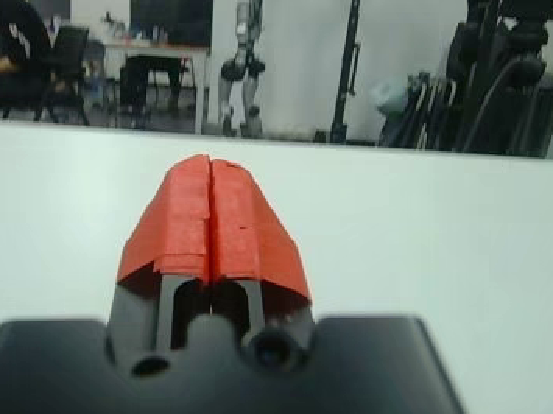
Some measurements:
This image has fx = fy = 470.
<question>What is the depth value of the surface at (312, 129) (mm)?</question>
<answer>about 3818 millimeters</answer>
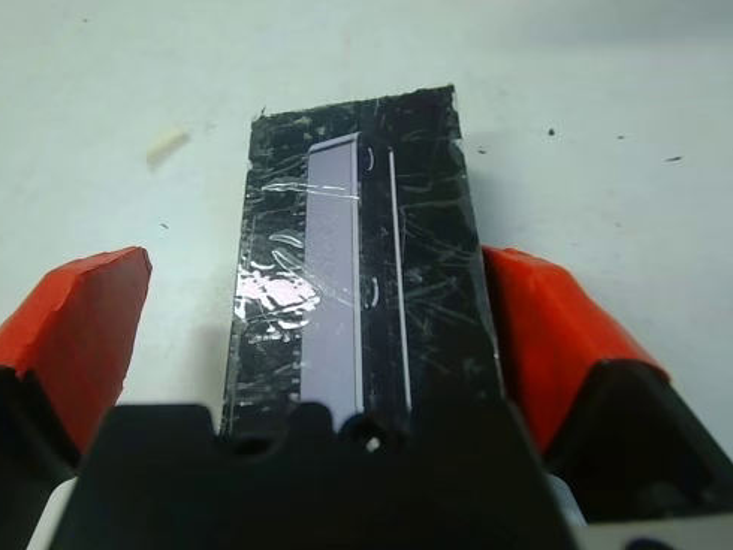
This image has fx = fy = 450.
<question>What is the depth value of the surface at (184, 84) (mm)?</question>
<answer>about 175 millimeters</answer>
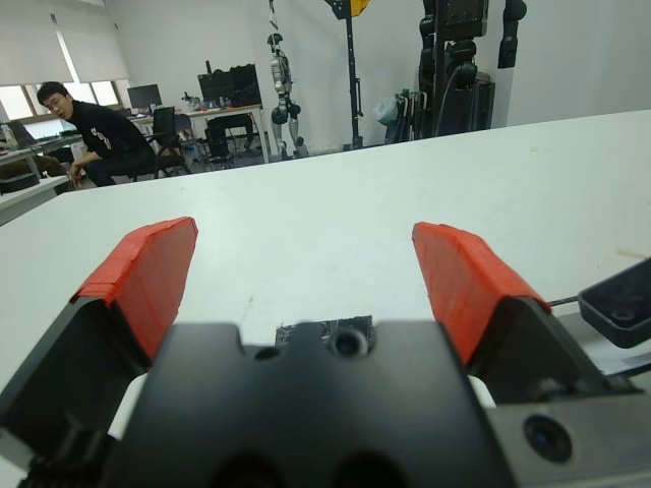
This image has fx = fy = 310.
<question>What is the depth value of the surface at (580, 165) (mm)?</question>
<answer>about 405 millimeters</answer>
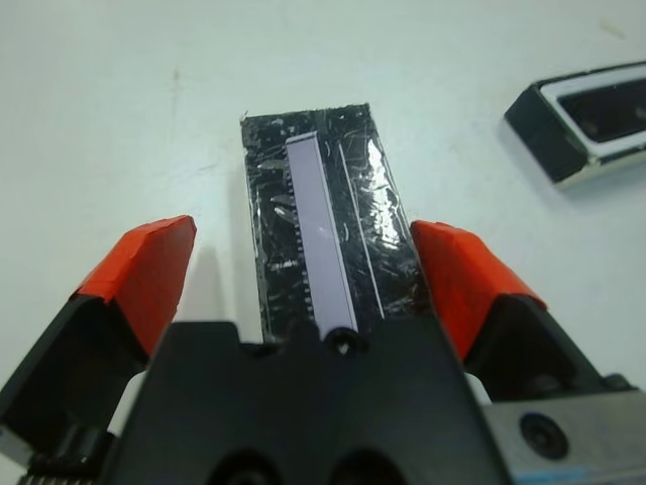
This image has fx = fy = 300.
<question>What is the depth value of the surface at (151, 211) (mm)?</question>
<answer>about 137 millimeters</answer>
